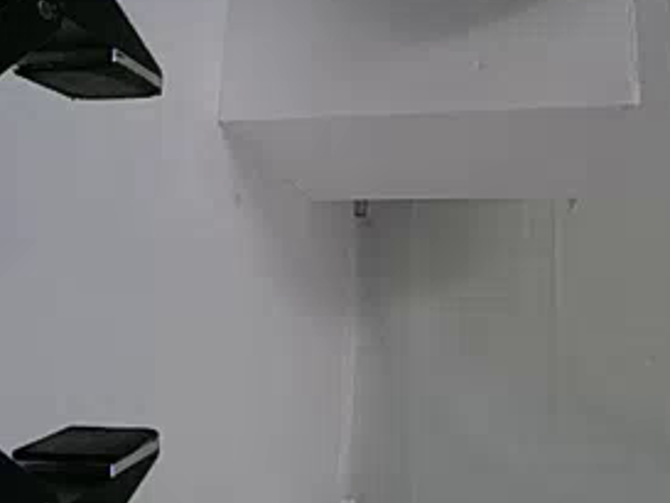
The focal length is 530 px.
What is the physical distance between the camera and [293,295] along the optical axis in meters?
0.742

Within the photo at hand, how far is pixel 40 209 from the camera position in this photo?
351mm

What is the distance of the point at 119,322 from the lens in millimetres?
415

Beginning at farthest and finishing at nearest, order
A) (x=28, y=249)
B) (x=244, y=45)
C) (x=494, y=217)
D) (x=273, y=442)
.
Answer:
1. (x=494, y=217)
2. (x=273, y=442)
3. (x=244, y=45)
4. (x=28, y=249)

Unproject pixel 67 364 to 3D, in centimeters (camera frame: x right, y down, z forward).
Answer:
(-17.4, 7.4, 36.9)

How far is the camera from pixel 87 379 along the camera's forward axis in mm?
385

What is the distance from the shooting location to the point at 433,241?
101.3cm

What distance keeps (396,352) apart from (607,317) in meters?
0.392

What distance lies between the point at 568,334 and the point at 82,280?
808mm

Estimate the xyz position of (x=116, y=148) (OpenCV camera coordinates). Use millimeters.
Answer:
(-159, -76, 415)

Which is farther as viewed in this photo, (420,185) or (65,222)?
(420,185)

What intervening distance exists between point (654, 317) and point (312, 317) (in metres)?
0.607

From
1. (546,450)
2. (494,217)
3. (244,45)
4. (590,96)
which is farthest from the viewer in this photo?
(494,217)

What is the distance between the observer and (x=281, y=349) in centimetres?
69.9

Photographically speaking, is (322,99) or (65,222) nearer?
(65,222)

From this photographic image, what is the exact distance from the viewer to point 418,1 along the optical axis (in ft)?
1.666

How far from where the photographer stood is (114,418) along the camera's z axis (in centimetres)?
40.9

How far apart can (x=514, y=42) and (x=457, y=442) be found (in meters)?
0.708

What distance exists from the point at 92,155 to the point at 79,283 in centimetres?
8.9

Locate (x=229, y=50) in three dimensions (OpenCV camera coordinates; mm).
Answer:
(-104, -203, 555)

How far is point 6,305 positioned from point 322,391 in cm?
58.3

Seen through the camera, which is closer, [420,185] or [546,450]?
[420,185]

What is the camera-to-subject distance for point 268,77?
21.16 inches
